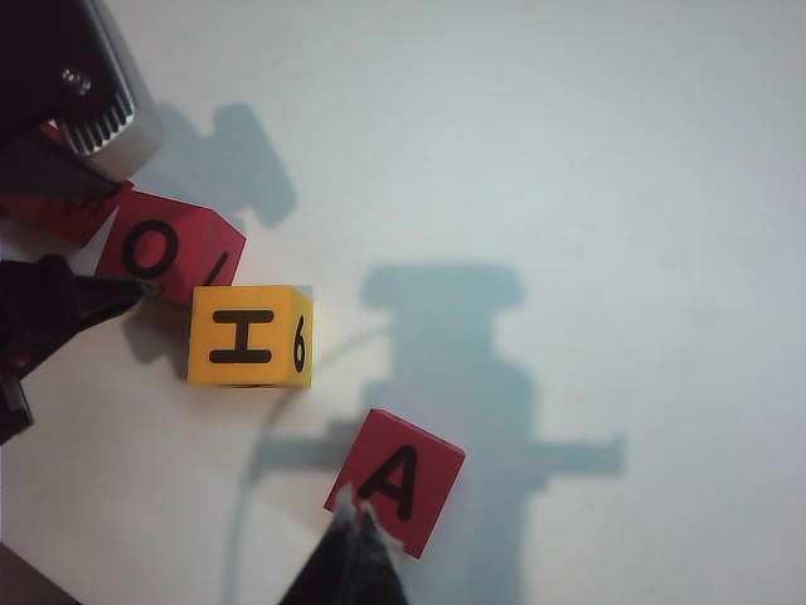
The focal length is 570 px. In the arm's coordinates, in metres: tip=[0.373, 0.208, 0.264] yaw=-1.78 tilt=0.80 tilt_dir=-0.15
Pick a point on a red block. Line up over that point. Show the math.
Red block: at (174, 245)
Where the gripper would land: (416, 475)
Gap right in the image ≈ -0.128 m
Gap up in the image ≈ 0.112 m
Image right, in the arm's axes = (cos(yaw), sin(yaw)) = (cos(-1.78), sin(-1.78)) = (-0.208, -0.978)
Image up, in the arm's axes = (-sin(yaw), cos(yaw)) = (0.978, -0.208)
Move = gap right × image right + gap up × image up = -0.128 × (-0.208, -0.978) + 0.112 × (0.978, -0.208) = (0.136, 0.102) m
New position = tip + move = (0.373, 0.208) + (0.136, 0.102) = (0.509, 0.310) m
Length of the move = √(0.136² + 0.102²) = 0.170 m
Lined up before the move (within 0.02 m)? 0.170 ≥ 0.02, so no
